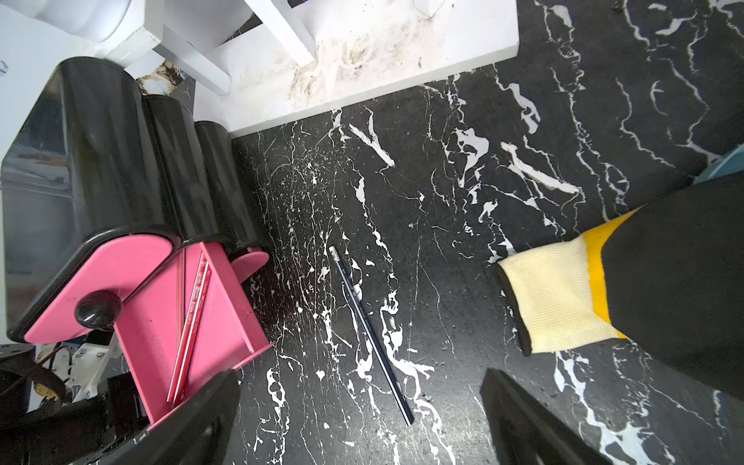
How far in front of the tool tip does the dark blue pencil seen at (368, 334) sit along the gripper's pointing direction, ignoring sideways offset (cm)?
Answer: 14.4
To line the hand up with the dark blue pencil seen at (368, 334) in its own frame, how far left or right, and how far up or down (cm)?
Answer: right: 0.6; down: 12.6
